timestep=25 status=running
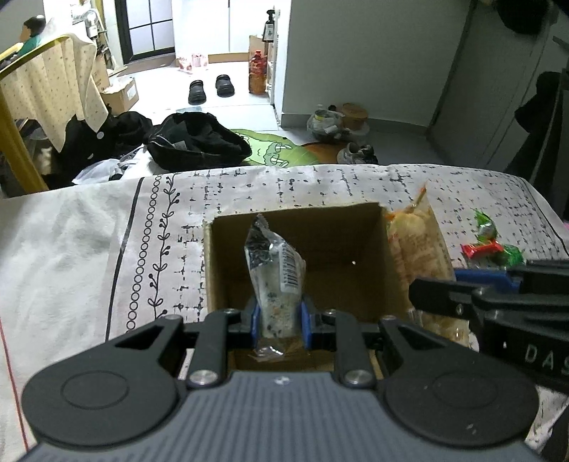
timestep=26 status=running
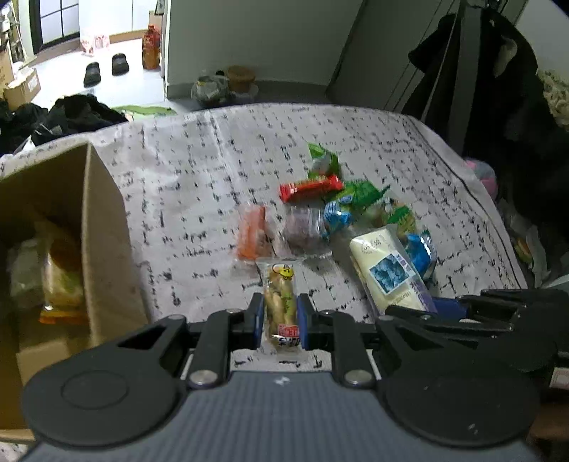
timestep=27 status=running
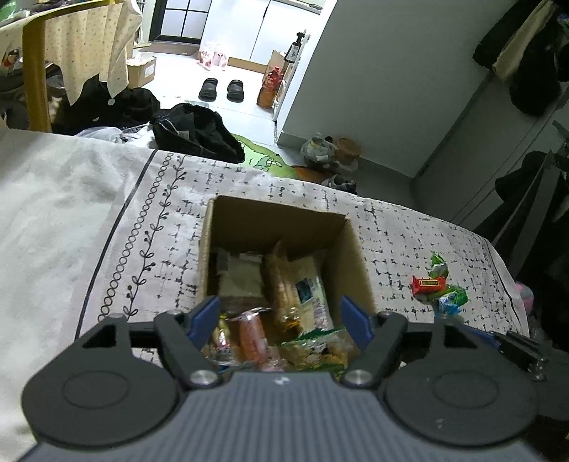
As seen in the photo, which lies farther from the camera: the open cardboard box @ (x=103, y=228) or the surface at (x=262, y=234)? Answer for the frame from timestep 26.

The surface at (x=262, y=234).

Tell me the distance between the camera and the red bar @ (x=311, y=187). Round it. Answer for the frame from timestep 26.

Roughly 11 inches.

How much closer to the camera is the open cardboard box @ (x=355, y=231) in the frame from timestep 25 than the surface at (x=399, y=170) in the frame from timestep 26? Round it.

5 inches.

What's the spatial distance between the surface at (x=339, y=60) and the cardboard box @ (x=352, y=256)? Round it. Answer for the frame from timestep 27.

Roughly 45 inches.

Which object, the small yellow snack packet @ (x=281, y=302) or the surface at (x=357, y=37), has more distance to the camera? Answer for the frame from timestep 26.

The surface at (x=357, y=37).

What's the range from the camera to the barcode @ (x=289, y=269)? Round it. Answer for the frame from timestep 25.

Roughly 6 inches.

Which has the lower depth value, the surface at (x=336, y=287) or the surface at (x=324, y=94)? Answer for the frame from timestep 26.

The surface at (x=336, y=287).

